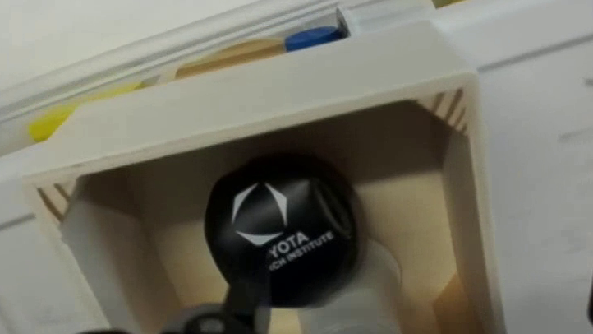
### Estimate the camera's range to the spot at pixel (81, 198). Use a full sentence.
The range from the camera to the spot at pixel (81, 198) is 198 mm.

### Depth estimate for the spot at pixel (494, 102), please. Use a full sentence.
From the lens, the spot at pixel (494, 102) is about 230 mm away.

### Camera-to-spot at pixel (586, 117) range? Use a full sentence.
From the lens, the spot at pixel (586, 117) is about 232 mm away.

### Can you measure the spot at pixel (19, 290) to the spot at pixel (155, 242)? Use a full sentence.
The distance of the spot at pixel (19, 290) from the spot at pixel (155, 242) is about 64 mm.

